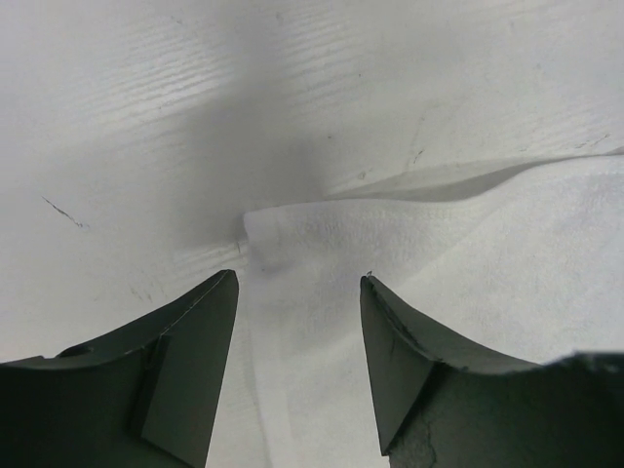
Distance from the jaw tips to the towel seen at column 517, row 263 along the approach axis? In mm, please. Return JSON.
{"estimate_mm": 33}

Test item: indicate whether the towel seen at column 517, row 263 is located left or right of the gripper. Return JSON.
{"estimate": "right"}

